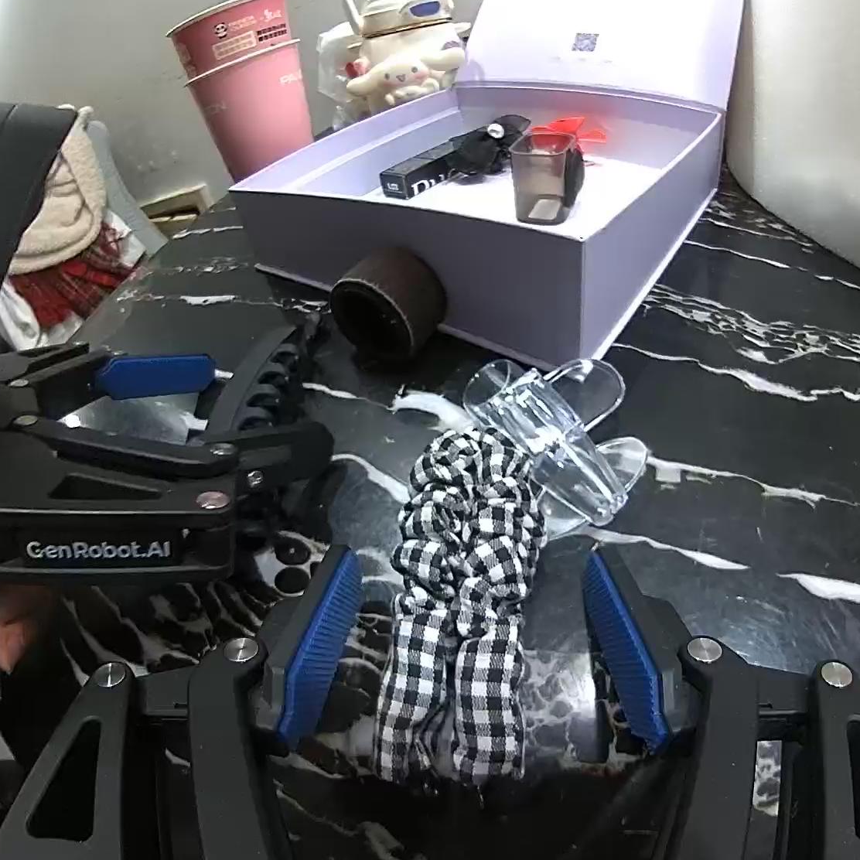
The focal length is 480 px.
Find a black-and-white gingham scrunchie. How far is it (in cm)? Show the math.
Location: (472, 520)
Edge pixels: (394, 600), (521, 613)
Span in pixels = sqrt((521 - 394)**2 + (613 - 600)**2) = 128 px
Real span ~ 2.9 cm
Depth = focal length * real span / span in pixels = 480 * 2.9 / 128 = 10.9 cm
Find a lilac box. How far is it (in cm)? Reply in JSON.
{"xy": [561, 52], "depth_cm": 27.2}
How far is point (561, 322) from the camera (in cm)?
15.6
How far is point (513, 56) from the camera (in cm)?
29.2
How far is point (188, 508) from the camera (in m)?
0.087
